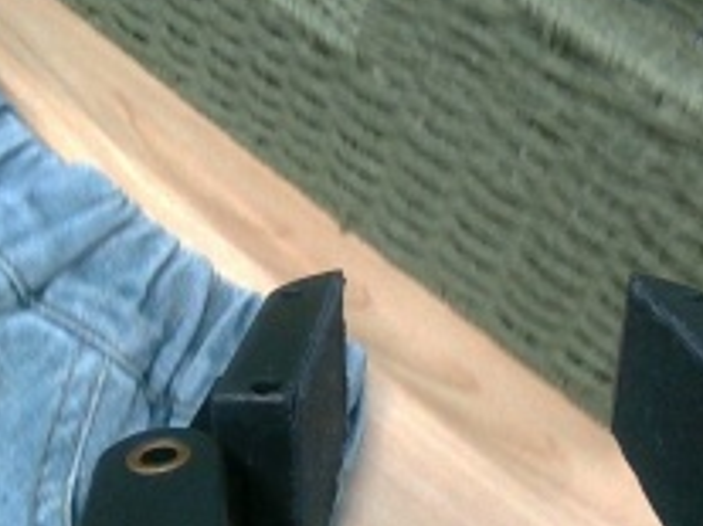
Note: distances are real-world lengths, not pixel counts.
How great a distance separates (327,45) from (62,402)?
137 mm

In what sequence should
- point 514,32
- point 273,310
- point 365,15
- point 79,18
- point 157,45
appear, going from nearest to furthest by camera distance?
point 273,310 < point 514,32 < point 365,15 < point 157,45 < point 79,18

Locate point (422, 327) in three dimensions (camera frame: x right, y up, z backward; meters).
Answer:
(0.026, -0.024, -0.267)

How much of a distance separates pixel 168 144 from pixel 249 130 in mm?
33

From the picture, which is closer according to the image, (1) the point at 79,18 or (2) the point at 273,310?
(2) the point at 273,310

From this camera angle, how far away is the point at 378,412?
0.801 ft

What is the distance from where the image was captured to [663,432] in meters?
0.086

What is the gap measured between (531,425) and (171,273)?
130mm

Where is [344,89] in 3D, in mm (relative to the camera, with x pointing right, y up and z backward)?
(-2, 58, -253)

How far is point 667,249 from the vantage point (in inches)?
7.85

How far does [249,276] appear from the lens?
269 mm

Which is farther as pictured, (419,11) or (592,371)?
(592,371)

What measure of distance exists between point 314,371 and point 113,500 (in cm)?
2.6

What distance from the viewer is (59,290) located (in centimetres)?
21.9

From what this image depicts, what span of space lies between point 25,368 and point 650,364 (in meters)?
0.175

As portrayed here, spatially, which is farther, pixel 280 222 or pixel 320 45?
pixel 280 222

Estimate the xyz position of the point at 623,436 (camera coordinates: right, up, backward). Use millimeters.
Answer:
(39, -25, -103)

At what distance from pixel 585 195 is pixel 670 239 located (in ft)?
0.088

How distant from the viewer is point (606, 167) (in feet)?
0.656

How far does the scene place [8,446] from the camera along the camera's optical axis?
20.5cm

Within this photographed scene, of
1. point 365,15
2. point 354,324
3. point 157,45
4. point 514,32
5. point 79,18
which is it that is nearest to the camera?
point 514,32

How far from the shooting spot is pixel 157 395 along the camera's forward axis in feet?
0.697

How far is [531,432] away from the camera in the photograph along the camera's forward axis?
0.812ft
